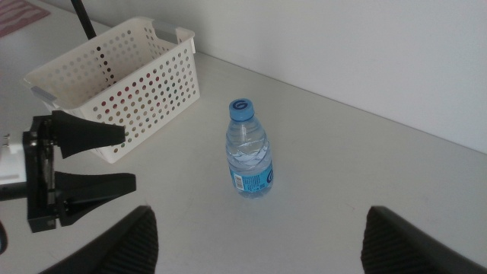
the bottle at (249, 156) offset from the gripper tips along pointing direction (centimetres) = 32
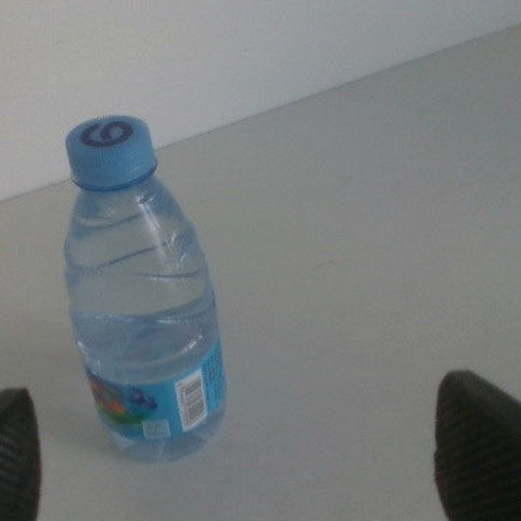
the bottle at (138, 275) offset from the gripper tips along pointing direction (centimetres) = 13
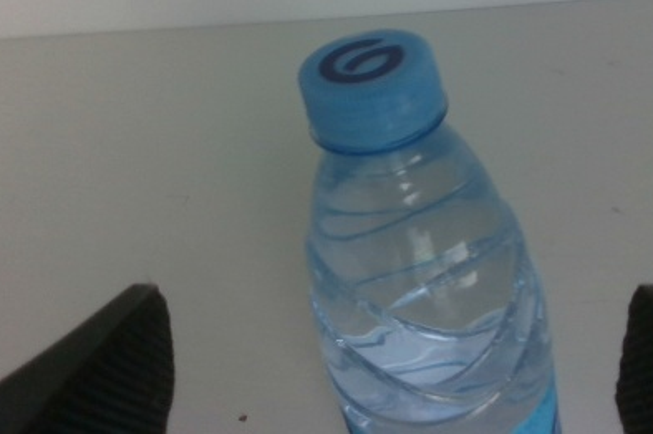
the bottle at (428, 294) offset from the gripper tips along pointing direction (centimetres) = 5
